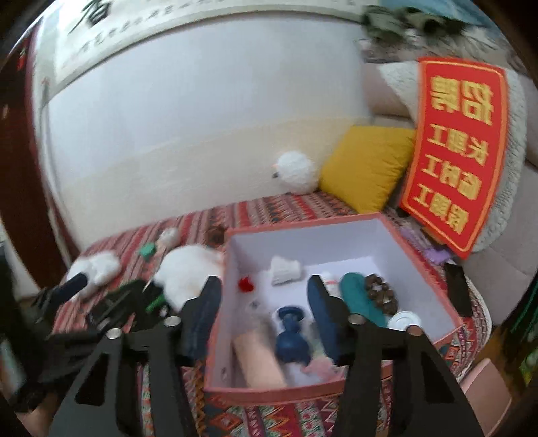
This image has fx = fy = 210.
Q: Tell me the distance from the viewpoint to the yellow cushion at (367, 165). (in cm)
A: ~62.4 centimetres
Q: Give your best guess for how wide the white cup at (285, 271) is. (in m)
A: ~0.073 metres
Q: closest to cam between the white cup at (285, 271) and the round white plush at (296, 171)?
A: the white cup
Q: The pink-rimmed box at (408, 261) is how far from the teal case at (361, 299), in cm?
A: ~10.8 centimetres
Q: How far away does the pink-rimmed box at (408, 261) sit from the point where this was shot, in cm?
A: ~29.4 centimetres
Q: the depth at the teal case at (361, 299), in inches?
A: ~12.9 inches
